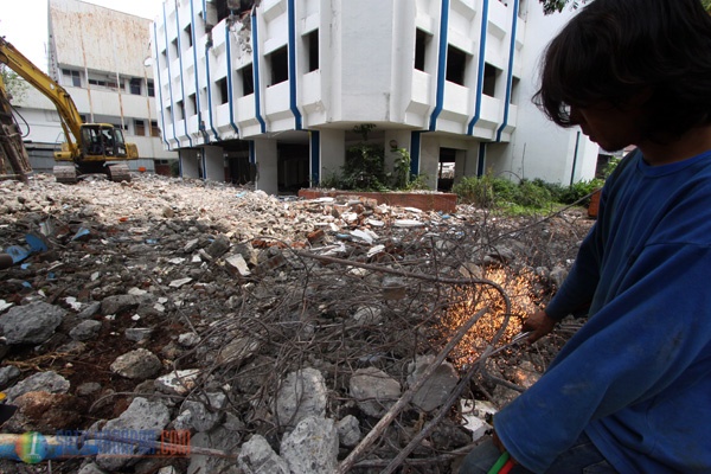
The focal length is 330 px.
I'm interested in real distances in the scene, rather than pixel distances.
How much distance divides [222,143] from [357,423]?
17436 mm

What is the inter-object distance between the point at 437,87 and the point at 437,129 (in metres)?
1.17

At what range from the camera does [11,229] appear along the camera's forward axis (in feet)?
13.4

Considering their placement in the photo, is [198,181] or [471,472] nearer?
[471,472]

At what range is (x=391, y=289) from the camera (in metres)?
1.54

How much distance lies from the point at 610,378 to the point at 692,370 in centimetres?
19

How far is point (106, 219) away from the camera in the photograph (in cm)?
503

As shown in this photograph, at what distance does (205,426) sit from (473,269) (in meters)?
1.83

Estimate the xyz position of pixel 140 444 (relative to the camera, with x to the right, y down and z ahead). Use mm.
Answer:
(-845, 817, 1314)

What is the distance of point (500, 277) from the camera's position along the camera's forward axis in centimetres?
255

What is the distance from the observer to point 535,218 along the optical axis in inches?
178

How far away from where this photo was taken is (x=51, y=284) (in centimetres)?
299

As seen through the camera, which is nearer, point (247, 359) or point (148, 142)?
point (247, 359)

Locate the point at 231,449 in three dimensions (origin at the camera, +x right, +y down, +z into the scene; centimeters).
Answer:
(-50, 87, 136)

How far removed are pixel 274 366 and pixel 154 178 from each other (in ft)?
61.6

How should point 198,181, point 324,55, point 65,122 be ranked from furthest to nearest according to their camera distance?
point 198,181
point 65,122
point 324,55

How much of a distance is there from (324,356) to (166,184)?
13013 mm

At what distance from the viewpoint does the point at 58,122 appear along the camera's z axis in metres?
22.4

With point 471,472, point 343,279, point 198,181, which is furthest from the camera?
point 198,181

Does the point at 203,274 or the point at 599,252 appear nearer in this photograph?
the point at 599,252

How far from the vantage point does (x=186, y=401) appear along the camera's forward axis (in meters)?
1.57

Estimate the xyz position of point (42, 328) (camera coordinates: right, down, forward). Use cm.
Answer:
(-202, 59, 216)

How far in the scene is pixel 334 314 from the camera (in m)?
2.29
